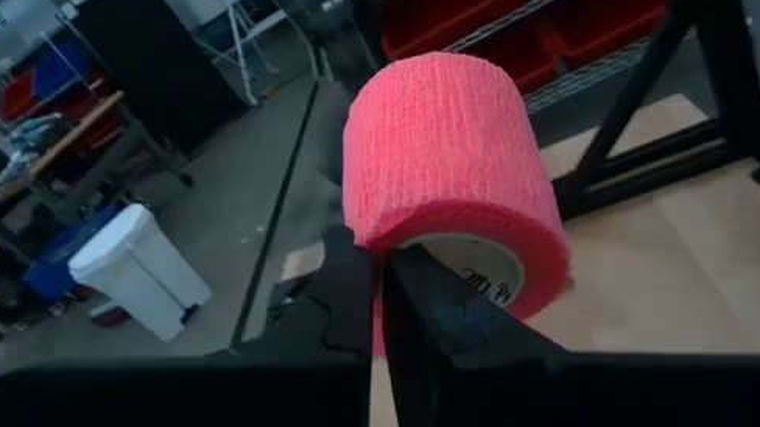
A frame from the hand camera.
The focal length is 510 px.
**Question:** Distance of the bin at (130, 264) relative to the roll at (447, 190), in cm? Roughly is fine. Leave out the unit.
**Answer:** 255

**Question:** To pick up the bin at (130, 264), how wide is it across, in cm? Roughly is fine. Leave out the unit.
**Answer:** 37

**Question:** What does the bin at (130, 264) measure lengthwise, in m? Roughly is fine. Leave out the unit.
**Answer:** 0.60

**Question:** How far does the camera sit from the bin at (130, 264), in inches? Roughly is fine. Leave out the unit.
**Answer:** 95

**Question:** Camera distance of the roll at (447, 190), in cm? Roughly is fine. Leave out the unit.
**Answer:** 9

